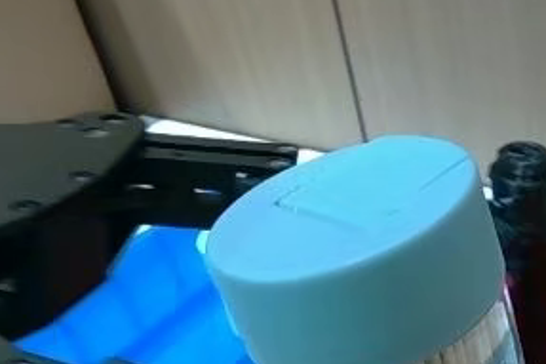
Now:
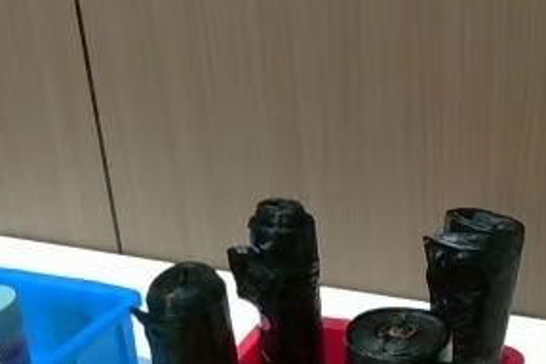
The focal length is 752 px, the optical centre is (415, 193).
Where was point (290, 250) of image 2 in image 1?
[535, 206]
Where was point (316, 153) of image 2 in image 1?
out of view
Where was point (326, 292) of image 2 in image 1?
out of view
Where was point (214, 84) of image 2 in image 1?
out of view
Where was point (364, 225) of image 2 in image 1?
out of view
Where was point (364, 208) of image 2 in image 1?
out of view
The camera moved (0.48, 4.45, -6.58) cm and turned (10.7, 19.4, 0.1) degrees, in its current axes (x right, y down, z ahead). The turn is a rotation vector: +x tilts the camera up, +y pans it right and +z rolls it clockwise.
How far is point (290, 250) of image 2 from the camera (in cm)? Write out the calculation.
In image 1: (535, 206)
Lens distortion: small
Without the rotation = (535, 206) rotated by (-10.7, -19.4, -0.1) degrees = (277, 350)
Parallax in y = 350 − 250 = 100 px
Pixels from centre = 350 − 193 = 157 px
Depth = (focal length × move down − pixels from centre × move ahead) / parallax = (752 × 4.45 − 157 × (-6.58)) / 100 = (3346.4 − (-1033.06)) / 100 = 4379.46 / 100 = 43.8 cm
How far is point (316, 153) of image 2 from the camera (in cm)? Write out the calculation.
In image 1: out of view, so can't triangulate
Estimated depth ≈ 65.5 cm
